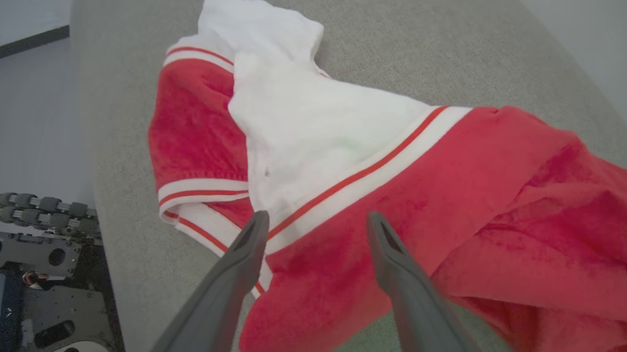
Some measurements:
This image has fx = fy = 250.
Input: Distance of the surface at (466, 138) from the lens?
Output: Approximately 5 in.
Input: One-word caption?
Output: Fabric
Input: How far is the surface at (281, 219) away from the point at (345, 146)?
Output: My estimate is 2 in.
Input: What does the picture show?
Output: A robot gripper is held over rumpled red and white striped-edge fabric on a grey surface.
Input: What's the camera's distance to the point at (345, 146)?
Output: About 5 in from the camera.
